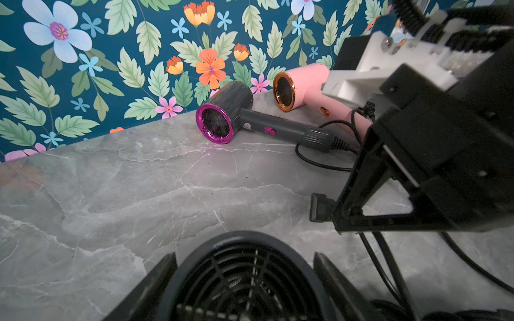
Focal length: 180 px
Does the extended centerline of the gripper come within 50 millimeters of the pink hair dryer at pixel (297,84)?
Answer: no
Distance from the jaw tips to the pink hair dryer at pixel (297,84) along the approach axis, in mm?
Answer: roughly 319 millimeters
